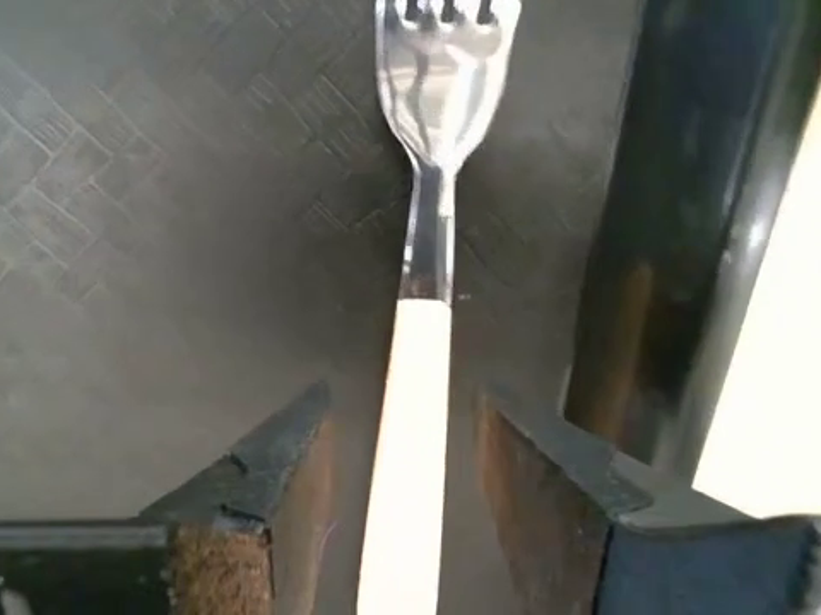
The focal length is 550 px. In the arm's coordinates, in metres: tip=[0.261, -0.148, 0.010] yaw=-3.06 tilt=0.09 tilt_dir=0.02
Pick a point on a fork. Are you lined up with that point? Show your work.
Fork: pixel (442, 36)
Spot straight below the gripper: (410, 389)
Gap right in the picture ≈ 0.003 m
Gap up in the picture ≈ 0.067 m
Picture right, in the arm's axes = (cos(yaw), sin(yaw)) = (cos(-3.06), sin(-3.06)) = (-0.997, -0.082)
Picture up, in the arm's axes = (-sin(yaw), cos(yaw)) = (0.082, -0.997)
Move = gap right × picture right + gap up × picture up = 0.003 × (-0.997, -0.082) + 0.067 × (0.082, -0.997) = (0.003, -0.067) m
New position = tip + move = (0.261, -0.148) + (0.003, -0.067) = (0.264, -0.215) m
Length of the move = √(0.003² + (-0.067)²) = 0.067 m
Lined up (within 0.02 m)? 0.067 ≥ 0.02, so no
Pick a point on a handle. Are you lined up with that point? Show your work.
Handle: pixel (401, 556)
Spot straight below the gripper: (410, 389)
Gap right in the picture ≈ -0.001 m
Gap up in the picture ≈ -0.037 m
Picture right, in the arm's axes = (cos(yaw), sin(yaw)) = (cos(-3.06), sin(-3.06)) = (-0.997, -0.082)
Picture up, in the arm's axes = (-sin(yaw), cos(yaw)) = (0.082, -0.997)
Move = gap right × picture right + gap up × picture up = -0.001 × (-0.997, -0.082) + (-0.037) × (0.082, -0.997) = (-0.002, 0.037) m
New position = tip + move = (0.261, -0.148) + (-0.002, 0.037) = (0.259, -0.111) m
Length of the move = √((-0.002)² + 0.037²) = 0.037 m
Lined up (within 0.02 m)? 0.037 ≥ 0.02, so no
